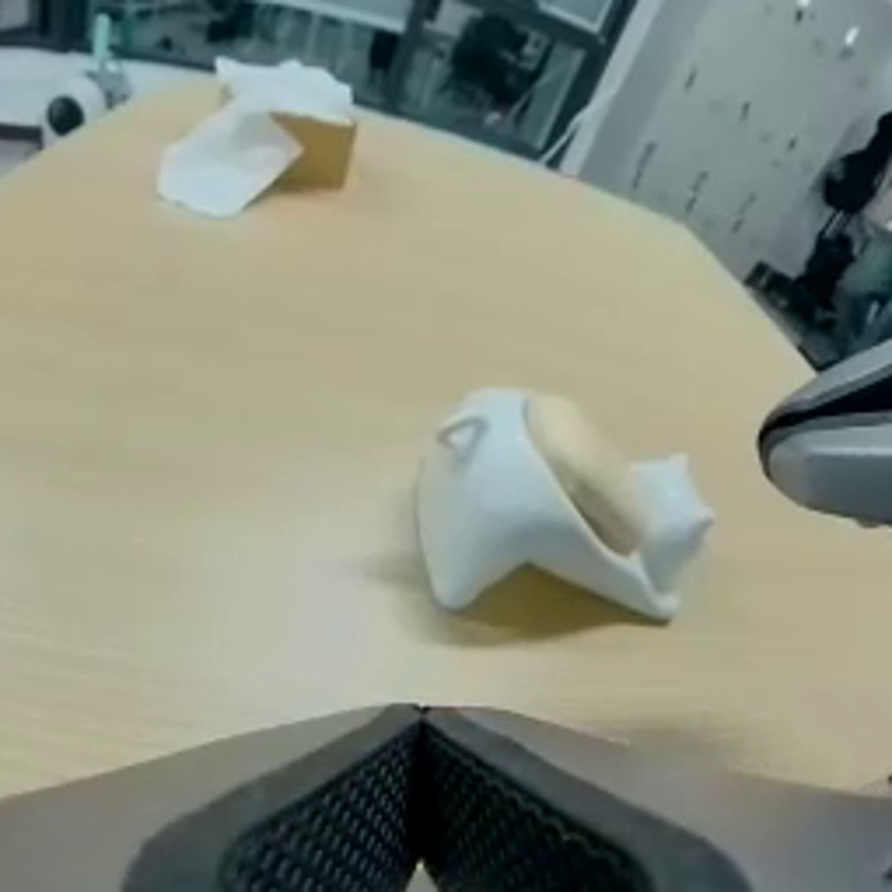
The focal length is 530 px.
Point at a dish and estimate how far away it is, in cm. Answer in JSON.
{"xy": [494, 519], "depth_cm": 20.6}
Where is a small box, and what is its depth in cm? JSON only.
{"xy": [323, 159], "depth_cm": 49.1}
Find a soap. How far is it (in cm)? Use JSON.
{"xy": [599, 459], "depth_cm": 21.3}
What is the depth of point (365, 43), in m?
2.229
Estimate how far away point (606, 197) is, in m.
0.922
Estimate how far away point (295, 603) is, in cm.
21.2
